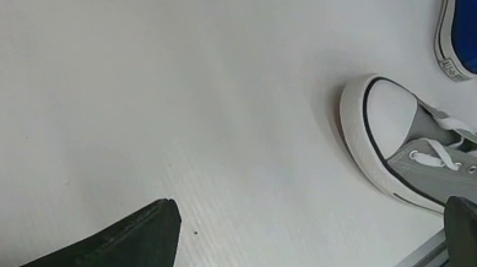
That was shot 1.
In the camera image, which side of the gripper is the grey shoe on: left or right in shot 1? Right
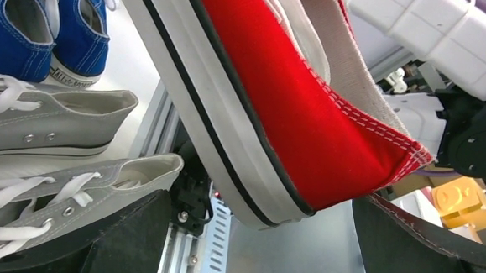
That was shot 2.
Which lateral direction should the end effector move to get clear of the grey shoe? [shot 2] Right
